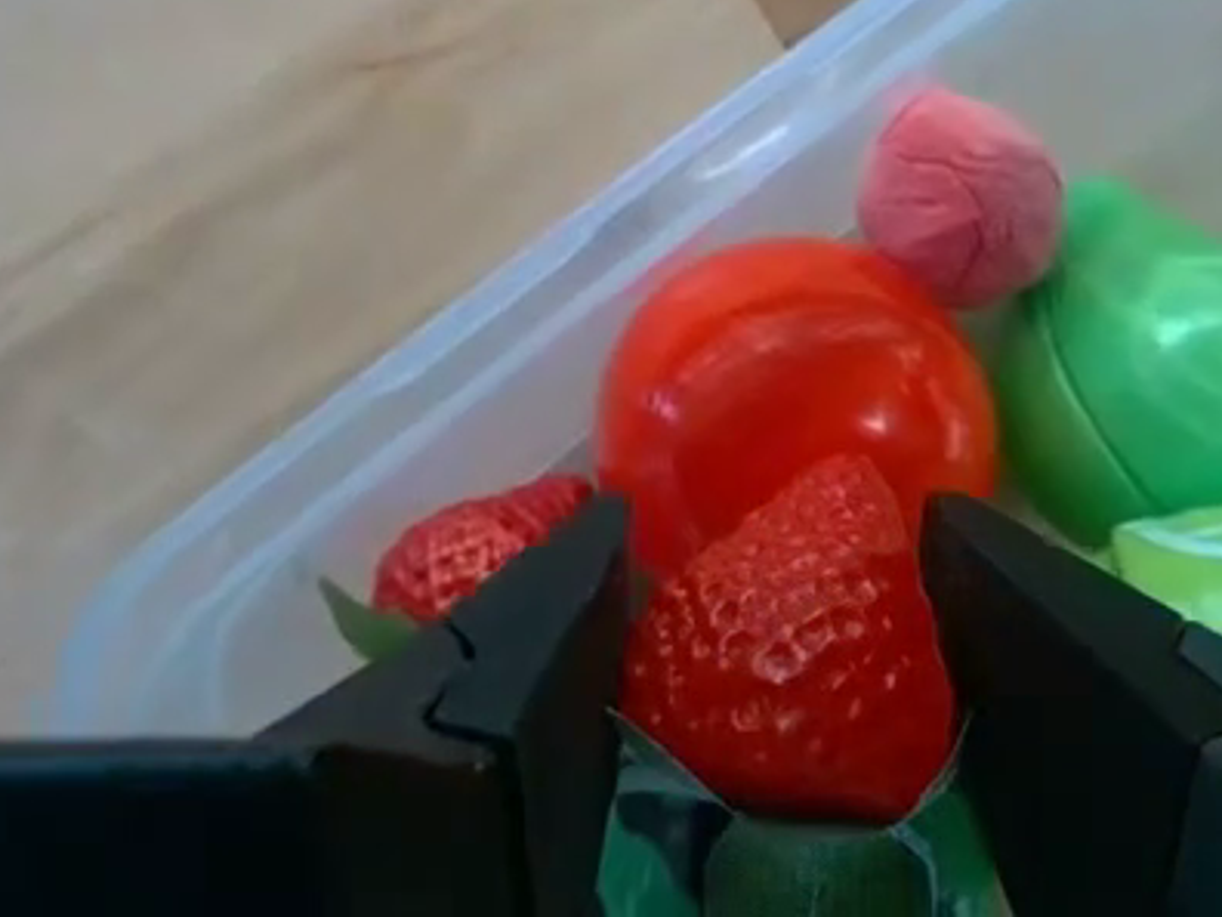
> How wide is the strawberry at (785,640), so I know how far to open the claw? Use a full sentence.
The real width of the strawberry at (785,640) is roughly 27 mm.
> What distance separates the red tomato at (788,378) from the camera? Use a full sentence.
Seen from the camera, the red tomato at (788,378) lies at a depth of 121 mm.
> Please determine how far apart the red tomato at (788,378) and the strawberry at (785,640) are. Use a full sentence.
The 3D distance between the red tomato at (788,378) and the strawberry at (785,640) comes to 40 mm.
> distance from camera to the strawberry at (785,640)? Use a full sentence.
Relative to the camera, the strawberry at (785,640) sits at a depth of 88 mm.
